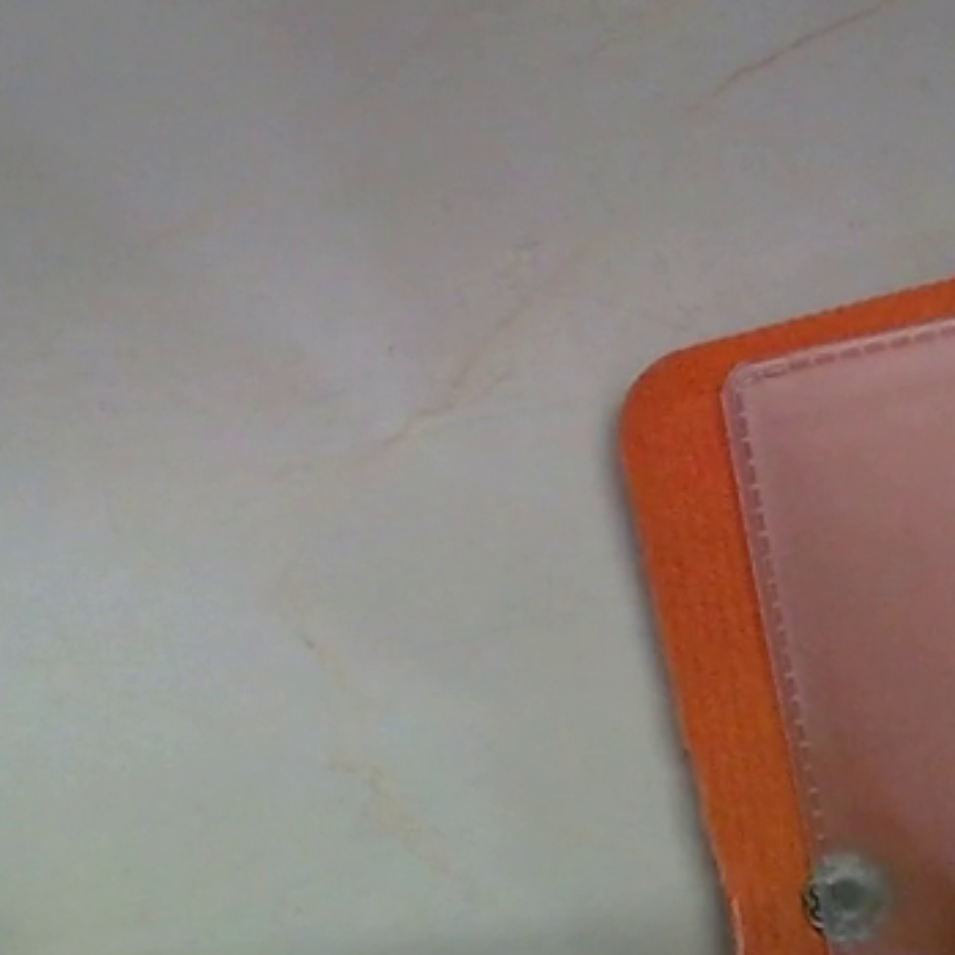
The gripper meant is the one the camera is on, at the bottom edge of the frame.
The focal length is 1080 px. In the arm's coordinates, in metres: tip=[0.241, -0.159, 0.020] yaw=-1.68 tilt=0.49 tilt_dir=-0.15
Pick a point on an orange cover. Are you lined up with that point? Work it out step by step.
Orange cover: pixel (671, 425)
Where the gripper would land: (461, 912)
Offset right in the image ≈ 0.020 m
Offset up in the image ≈ 0.045 m
Image right, in the arm's axes = (cos(yaw), sin(yaw)) = (cos(-1.68), sin(-1.68)) = (-0.109, -0.994)
Image up, in the arm's axes = (-sin(yaw), cos(yaw)) = (0.994, -0.109)
Move = offset right · image right + offset up · image up = 0.020 · (-0.109, -0.994) + 0.045 · (0.994, -0.109) = (0.043, -0.025) m
New position = tip + move = (0.241, -0.159) + (0.043, -0.025) = (0.284, -0.184) m
Length of the move = √(0.043² + (-0.025)²) = 0.050 m
Lined up (within 0.02 m)? 0.050 ≥ 0.02, so no
